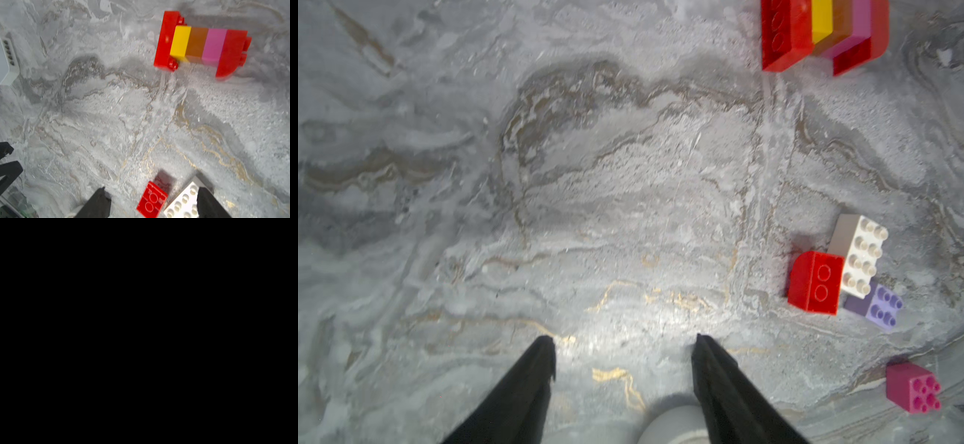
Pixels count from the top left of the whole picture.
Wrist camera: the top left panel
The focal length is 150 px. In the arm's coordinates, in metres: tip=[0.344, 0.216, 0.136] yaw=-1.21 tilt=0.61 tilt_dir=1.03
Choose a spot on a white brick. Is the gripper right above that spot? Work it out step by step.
White brick: pixel (181, 207)
Where the gripper would land: (190, 150)
Gap right in the image ≈ -0.007 m
Gap up in the image ≈ -0.068 m
Image right, in the arm's axes = (cos(yaw), sin(yaw)) = (cos(-1.21), sin(-1.21)) = (0.353, -0.936)
Image up, in the arm's axes = (-sin(yaw), cos(yaw)) = (0.936, 0.353)
Move = gap right × image right + gap up × image up = -0.007 × (0.353, -0.936) + (-0.068) × (0.936, 0.353) = (-0.066, -0.017) m
New position = tip + move = (0.344, 0.216) + (-0.066, -0.017) = (0.278, 0.199) m
Distance to move = √((-0.066)² + (-0.017)²) = 0.068 m
Lined up (within 0.02 m)? 0.068 ≥ 0.02, so no
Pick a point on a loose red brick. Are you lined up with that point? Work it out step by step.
Loose red brick: pixel (151, 202)
Where the gripper would land: (190, 150)
Gap right in the image ≈ -0.052 m
Gap up in the image ≈ -0.071 m
Image right, in the arm's axes = (cos(yaw), sin(yaw)) = (cos(-1.21), sin(-1.21)) = (0.353, -0.936)
Image up, in the arm's axes = (-sin(yaw), cos(yaw)) = (0.936, 0.353)
Move = gap right × image right + gap up × image up = -0.052 × (0.353, -0.936) + (-0.071) × (0.936, 0.353) = (-0.085, 0.024) m
New position = tip + move = (0.344, 0.216) + (-0.085, 0.024) = (0.259, 0.240) m
Distance to move = √((-0.085)² + 0.024²) = 0.088 m
Lined up (within 0.02 m)? 0.088 ≥ 0.02, so no
